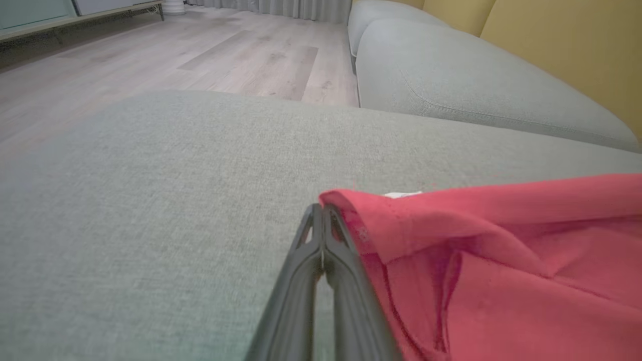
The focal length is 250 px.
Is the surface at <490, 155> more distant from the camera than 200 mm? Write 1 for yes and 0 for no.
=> 1
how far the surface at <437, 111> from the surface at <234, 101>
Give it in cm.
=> Roughly 37.5 cm in a straight line.
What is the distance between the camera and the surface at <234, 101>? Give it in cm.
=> Around 29.8 cm.
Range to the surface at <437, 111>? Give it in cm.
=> Maybe 47.1 cm.
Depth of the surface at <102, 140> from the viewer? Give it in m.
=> The depth is 0.213 m.
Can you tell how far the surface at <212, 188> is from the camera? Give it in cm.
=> Approximately 17.1 cm.
